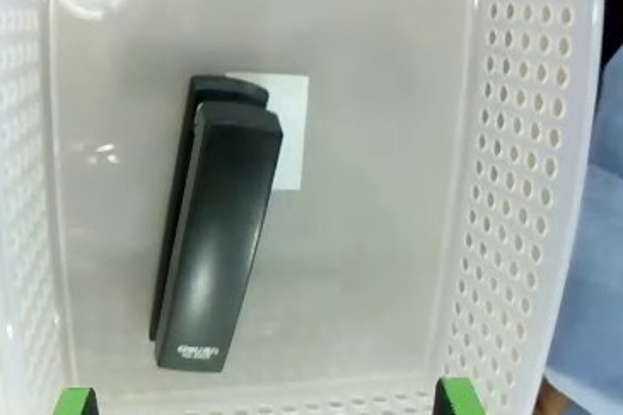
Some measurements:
**How far away from the viewer does the stapler sit?
[a] 68.9 cm [b] 38.8 cm [c] 122.3 cm [d] 21.8 cm**
d

**What would the stapler measure tip to tip?
[a] 22.1 cm [b] 11.9 cm**
b

